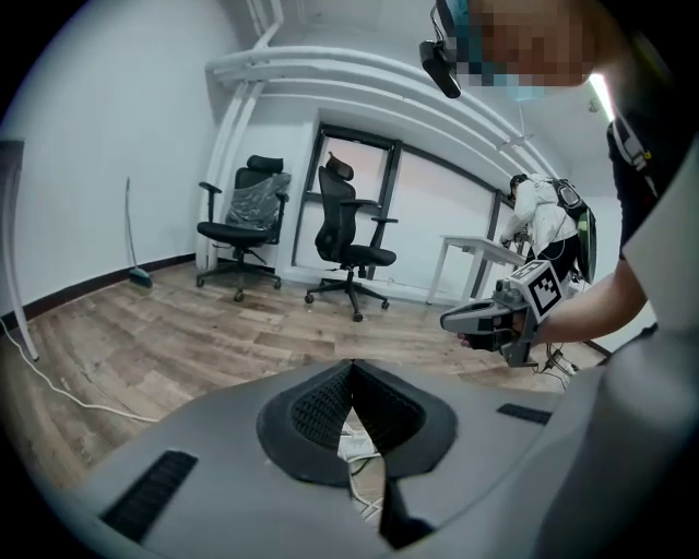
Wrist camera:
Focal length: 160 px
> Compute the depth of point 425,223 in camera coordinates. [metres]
Around 1.961 m
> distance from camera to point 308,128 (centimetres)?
Around 128.9 cm
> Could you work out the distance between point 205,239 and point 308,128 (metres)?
Around 1.500 m
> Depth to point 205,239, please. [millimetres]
Around 1275 mm
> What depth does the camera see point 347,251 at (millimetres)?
Around 1050 mm
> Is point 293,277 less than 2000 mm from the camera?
Yep
